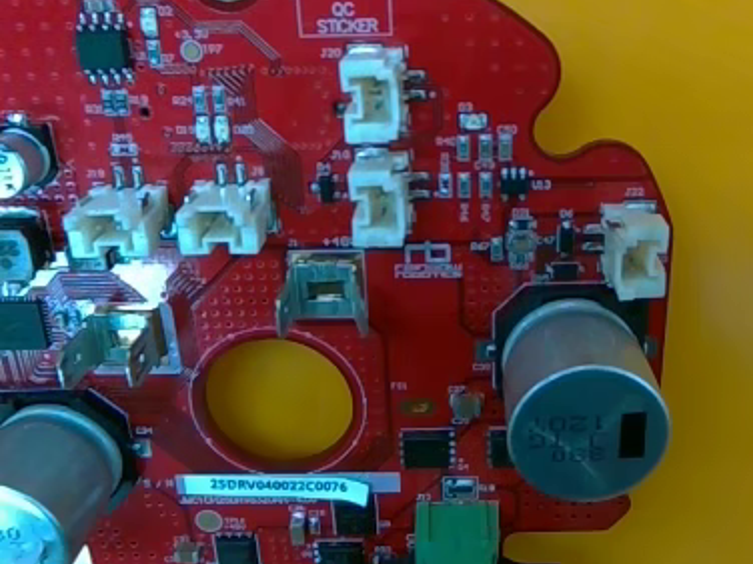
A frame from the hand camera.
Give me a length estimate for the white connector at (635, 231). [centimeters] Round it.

1 cm

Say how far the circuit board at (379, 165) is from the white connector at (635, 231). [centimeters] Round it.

3 cm

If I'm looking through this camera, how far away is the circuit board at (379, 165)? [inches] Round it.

3 in

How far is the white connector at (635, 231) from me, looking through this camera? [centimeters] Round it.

9 cm

